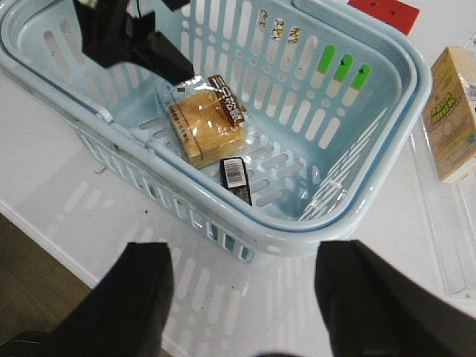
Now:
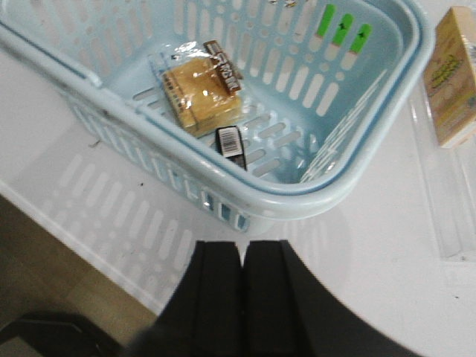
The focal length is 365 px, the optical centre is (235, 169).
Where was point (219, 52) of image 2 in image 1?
[224, 86]
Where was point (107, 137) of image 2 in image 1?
[114, 165]
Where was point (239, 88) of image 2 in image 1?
[243, 119]
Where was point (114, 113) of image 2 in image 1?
[124, 147]
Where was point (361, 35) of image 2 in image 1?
[361, 71]
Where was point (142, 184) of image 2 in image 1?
[146, 212]
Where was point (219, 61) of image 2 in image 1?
[224, 94]
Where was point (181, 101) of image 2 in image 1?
[187, 132]
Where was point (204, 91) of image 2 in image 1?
[209, 123]
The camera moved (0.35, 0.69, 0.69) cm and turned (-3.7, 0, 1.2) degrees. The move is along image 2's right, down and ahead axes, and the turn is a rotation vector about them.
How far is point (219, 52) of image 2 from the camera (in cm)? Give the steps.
Match in image 1: (224, 86)
Lens distortion: small
With the camera's turn undone = (224, 86) rotated by (3.7, 0, -1.2) degrees = (222, 61)
Disparity in y = 61 - 52 = 9 px, too small to triangulate
Depth by eye ≈ 40.7 cm
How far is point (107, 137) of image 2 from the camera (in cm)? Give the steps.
Match in image 1: (114, 165)
Lens distortion: small
With the camera's turn undone = (114, 165) rotated by (3.7, 0, -1.2) degrees = (113, 144)
Disparity in y = 144 - 137 = 7 px, too small to triangulate
Depth by eye ≈ 38.5 cm
